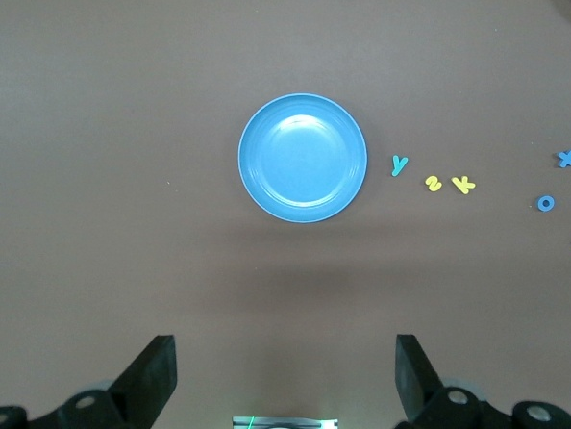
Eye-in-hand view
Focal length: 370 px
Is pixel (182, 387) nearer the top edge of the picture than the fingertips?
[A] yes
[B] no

[B] no

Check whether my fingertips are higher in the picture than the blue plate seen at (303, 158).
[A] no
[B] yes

[A] no

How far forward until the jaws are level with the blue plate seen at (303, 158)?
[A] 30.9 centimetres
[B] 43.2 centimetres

[B] 43.2 centimetres

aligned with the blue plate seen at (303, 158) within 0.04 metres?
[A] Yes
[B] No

[B] No

